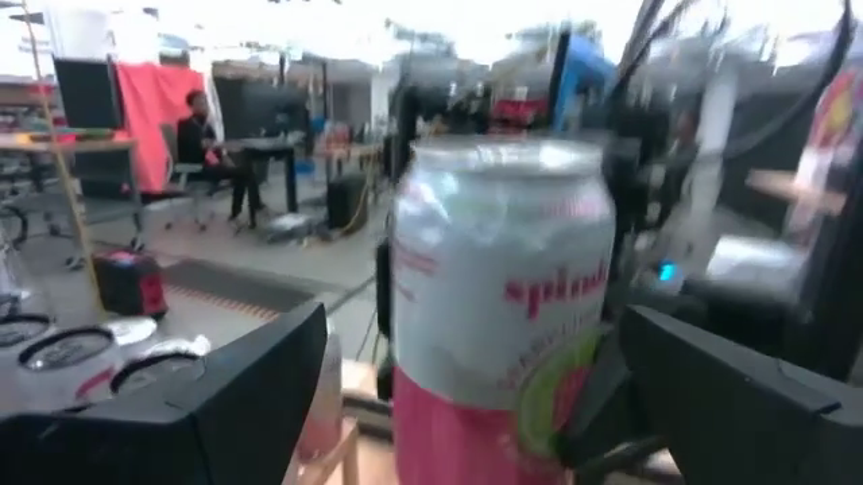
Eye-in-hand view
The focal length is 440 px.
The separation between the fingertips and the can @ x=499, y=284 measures 1.3 centimetres.
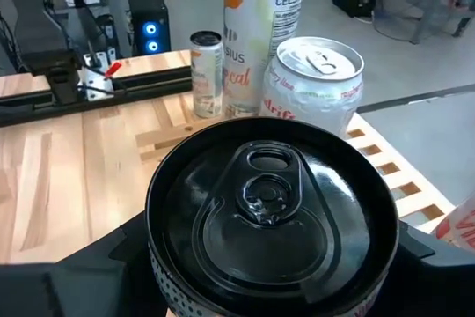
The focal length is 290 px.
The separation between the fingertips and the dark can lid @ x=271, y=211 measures 3.7 centimetres.
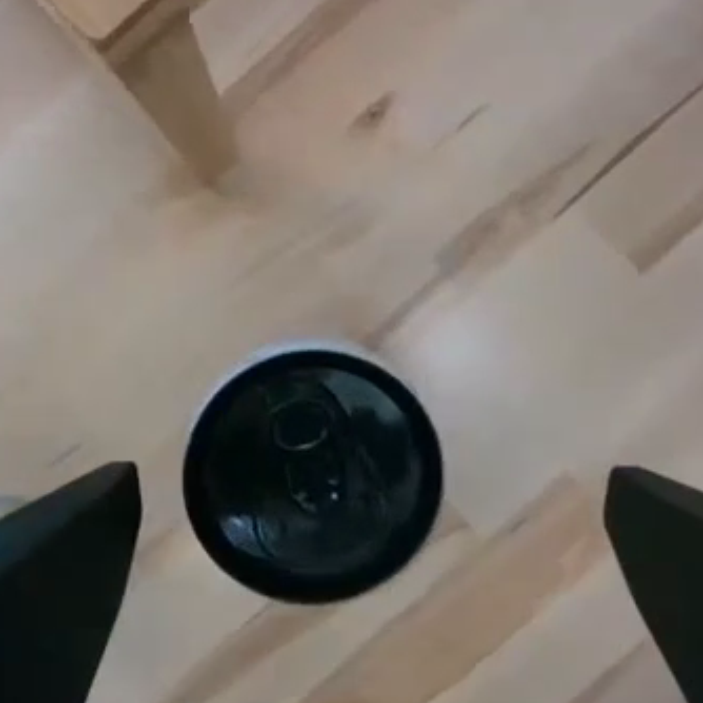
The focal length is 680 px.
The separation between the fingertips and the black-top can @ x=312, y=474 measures 3.3 centimetres.
